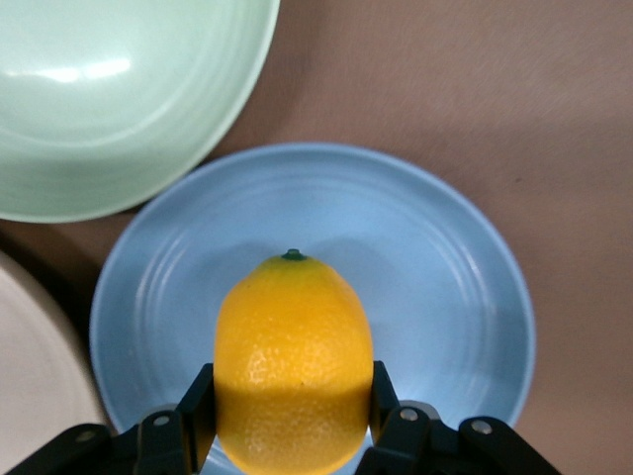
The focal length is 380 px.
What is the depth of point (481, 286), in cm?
17.2
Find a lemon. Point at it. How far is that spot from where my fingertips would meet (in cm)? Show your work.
Where the fingertips would meet: pixel (293, 378), depth ≈ 16.4 cm
Lemon: pixel (293, 358), depth ≈ 12.4 cm
Forward = object depth - fingertip depth = 12.4 - 16.4 = -4.0 cm
Right of the fingertips ≈ 0.2 cm
Down from the fingertips ≈ -2.1 cm
Total distance = √(forward² + right² + down²) = √((-4.0)² + 0.2² + (-2.1)²) = 4.5 cm
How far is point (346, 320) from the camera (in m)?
0.135
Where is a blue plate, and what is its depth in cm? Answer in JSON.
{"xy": [436, 277], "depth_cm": 17.5}
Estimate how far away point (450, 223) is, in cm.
16.4
